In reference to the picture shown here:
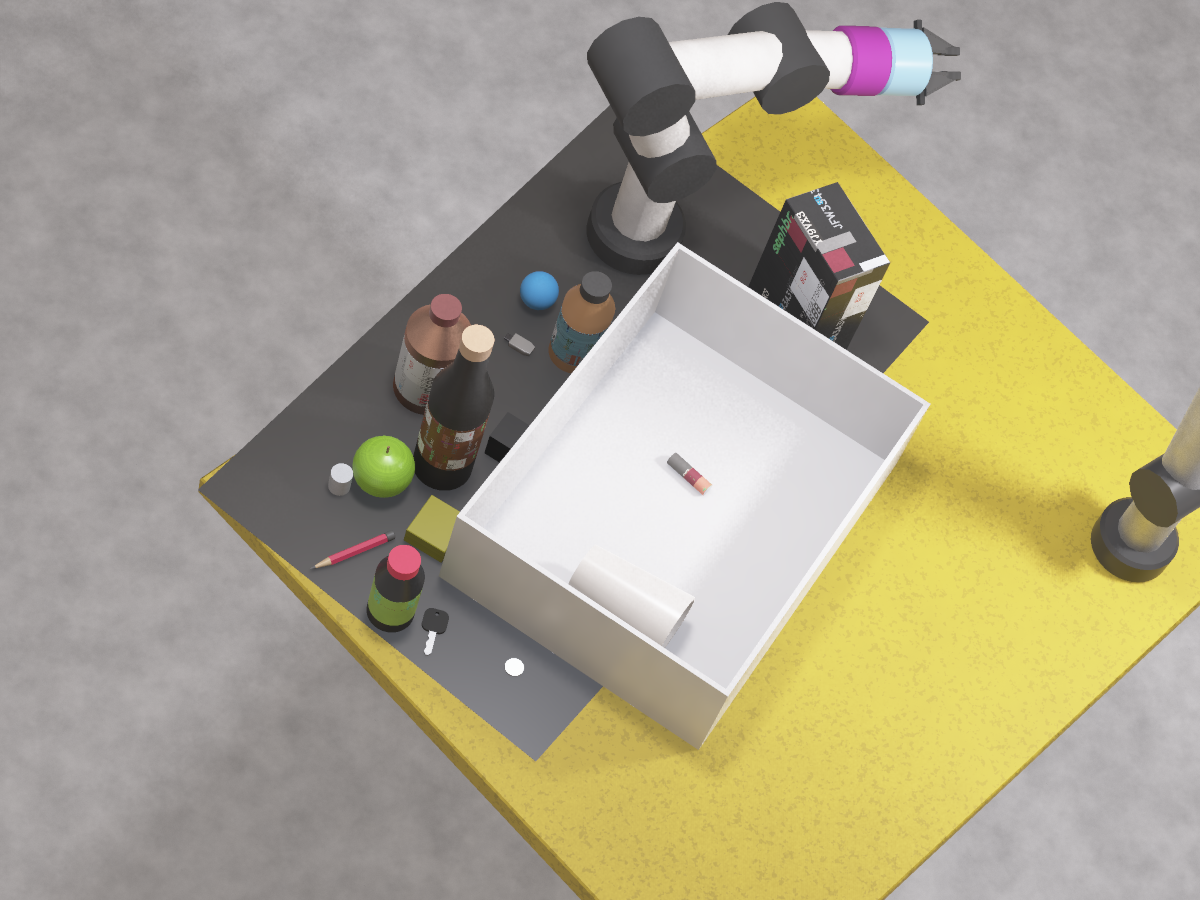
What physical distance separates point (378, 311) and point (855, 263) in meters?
1.304

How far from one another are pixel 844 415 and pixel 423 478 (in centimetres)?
43.9

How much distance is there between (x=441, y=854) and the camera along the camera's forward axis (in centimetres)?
341.4

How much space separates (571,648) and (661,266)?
1.322ft

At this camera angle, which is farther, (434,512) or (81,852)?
(81,852)

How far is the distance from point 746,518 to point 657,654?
26.8 cm

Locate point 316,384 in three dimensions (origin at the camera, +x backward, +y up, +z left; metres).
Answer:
(-2.643, 0.065, 0.282)

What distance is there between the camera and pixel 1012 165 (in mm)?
4181

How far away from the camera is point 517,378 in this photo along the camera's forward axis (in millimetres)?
2692

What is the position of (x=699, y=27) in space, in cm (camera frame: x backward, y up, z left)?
(-420.1, 66.7, -15.7)

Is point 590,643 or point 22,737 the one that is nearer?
point 590,643

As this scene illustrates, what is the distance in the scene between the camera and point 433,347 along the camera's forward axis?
2.557 metres

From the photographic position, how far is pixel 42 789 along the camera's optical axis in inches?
132.07

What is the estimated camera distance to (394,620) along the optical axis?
249.8 cm

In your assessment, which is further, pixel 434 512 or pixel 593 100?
pixel 593 100

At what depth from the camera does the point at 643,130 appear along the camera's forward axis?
2.544 m

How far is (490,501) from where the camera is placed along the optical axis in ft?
8.341

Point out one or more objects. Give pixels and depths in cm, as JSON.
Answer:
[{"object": "coin", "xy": [514, 667], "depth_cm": 252.4}, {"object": "battery", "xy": [689, 473], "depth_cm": 265.5}]
